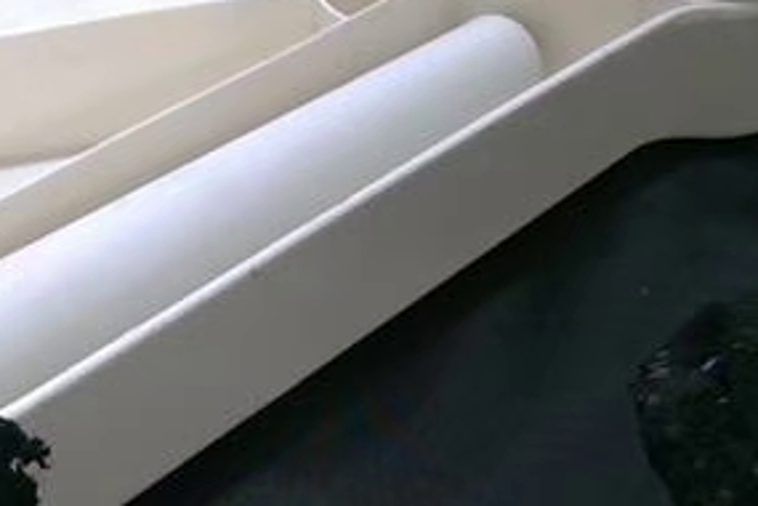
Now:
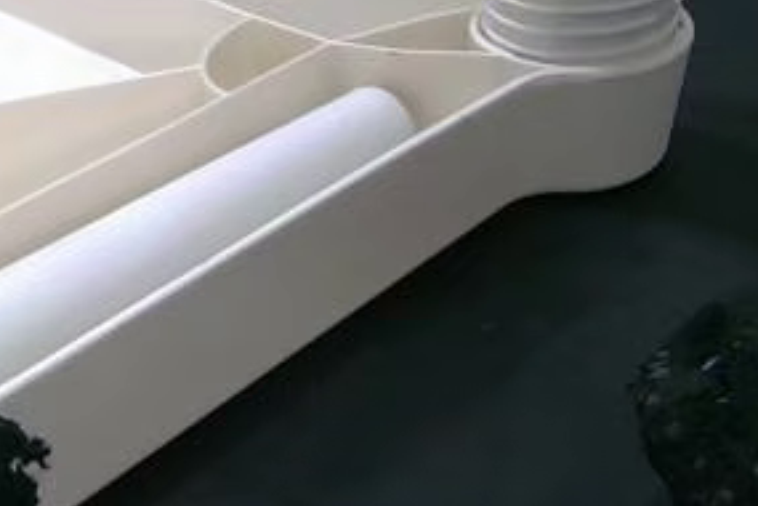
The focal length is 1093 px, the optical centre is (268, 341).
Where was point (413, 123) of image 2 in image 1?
[543, 60]
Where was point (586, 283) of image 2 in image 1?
[721, 245]
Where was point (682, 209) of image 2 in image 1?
out of view
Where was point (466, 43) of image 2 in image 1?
out of view
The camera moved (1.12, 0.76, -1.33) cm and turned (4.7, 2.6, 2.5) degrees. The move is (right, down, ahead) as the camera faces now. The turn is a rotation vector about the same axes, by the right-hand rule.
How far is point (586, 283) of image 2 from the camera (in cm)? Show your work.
Match in image 1: (721, 245)
Lens distortion: small
With the camera's turn undone = (721, 245) rotated by (-4.7, -2.6, -2.5) degrees = (659, 318)
Disparity in x = 659 - 586 = 73 px
Pixels from centre = 659 - 268 = 391 px
Depth = (focal length × move right - pixels from centre × move ahead) / disparity = (1093 × 1.12 - 391 × (-1.33)) / 73 = (1224.16 - (-520.03)) / 73 = 1744.19 / 73 = 23.9 cm
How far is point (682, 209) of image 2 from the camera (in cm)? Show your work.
Match in image 1: out of view, so can't triangulate
Estimated depth ≈ 24.7 cm
